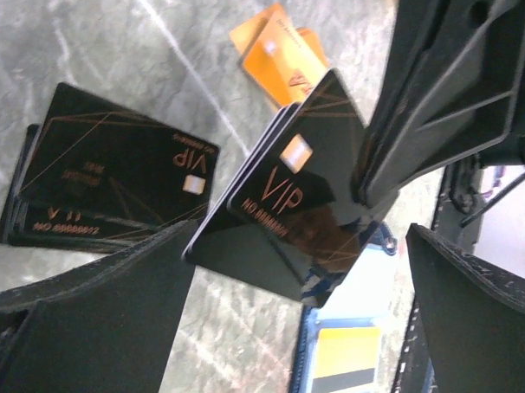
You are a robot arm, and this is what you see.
Question: Gripper's leading side when heading for the black VIP card at (119, 168), camera view: right or left?
A. right
B. left
Answer: B

Question: Reading across the image the way English is read, which one comes earlier, the black VIP card at (119, 168) or the orange-gold card at (281, 61)?
A. the orange-gold card
B. the black VIP card
Answer: B

